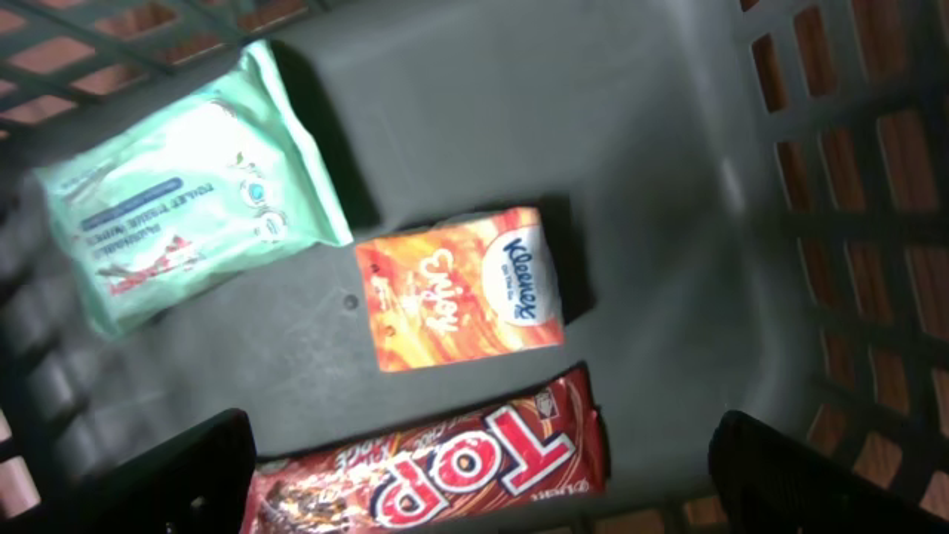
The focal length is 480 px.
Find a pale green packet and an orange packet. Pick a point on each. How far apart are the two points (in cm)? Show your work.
Pale green packet: pixel (196, 199), depth ~ 19.2 cm
Orange packet: pixel (460, 279), depth ~ 17.9 cm
Gap across the image ~ 11.1 cm
Depth gap = 19.2 - 17.9 = 1.3 cm
Total distance = sqrt(gap across the image**2 + depth gap**2) = sqrt(11.1**2 + 1.3**2) = 11.2 cm
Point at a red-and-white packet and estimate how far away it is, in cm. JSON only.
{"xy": [509, 454], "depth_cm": 19.8}
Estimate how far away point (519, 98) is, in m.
0.189
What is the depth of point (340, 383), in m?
0.221
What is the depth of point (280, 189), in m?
0.190
